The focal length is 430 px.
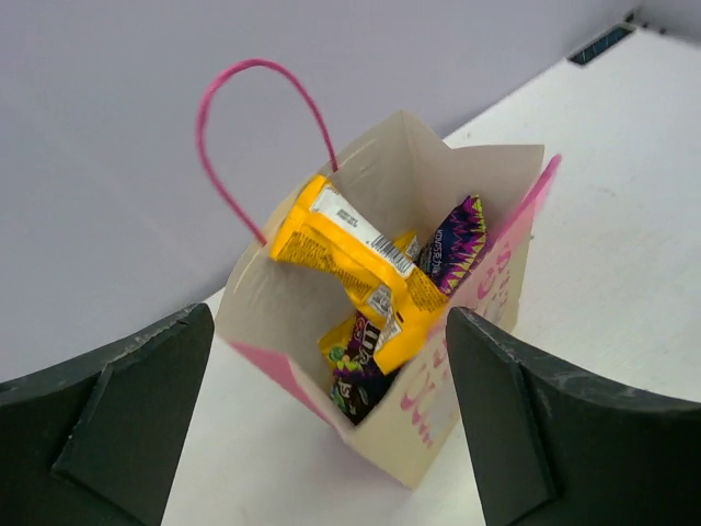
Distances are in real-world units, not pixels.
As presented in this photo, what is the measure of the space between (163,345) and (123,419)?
0.02 meters

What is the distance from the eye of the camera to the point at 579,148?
22.50 inches

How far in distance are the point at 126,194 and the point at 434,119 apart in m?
0.43

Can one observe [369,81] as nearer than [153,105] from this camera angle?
No

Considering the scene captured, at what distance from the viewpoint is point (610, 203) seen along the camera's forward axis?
0.52 meters

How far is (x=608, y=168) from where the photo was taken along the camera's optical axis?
1.782 ft

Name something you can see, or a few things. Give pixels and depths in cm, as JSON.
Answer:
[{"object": "purple chip bag", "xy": [460, 242], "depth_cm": 32.0}, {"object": "paper bag", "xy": [287, 299], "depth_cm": 31.9}, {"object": "yellow wrapped bar", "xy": [342, 248], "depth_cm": 27.5}]

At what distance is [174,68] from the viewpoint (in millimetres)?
421

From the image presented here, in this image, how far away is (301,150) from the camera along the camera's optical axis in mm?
556

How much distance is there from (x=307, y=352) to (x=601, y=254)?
0.36m

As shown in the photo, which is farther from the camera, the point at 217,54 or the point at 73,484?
the point at 217,54

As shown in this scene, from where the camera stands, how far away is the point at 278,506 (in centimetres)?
44.2

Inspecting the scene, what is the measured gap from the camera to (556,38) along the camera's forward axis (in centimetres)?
64.3

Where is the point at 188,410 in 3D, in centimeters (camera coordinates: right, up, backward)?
(-4.7, -4.4, -13.1)

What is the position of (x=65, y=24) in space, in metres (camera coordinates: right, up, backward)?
(-0.233, 0.204, -0.358)

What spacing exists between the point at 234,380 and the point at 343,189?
1.074ft

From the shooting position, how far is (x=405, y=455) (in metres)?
0.32

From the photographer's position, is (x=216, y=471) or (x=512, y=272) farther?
(x=216, y=471)
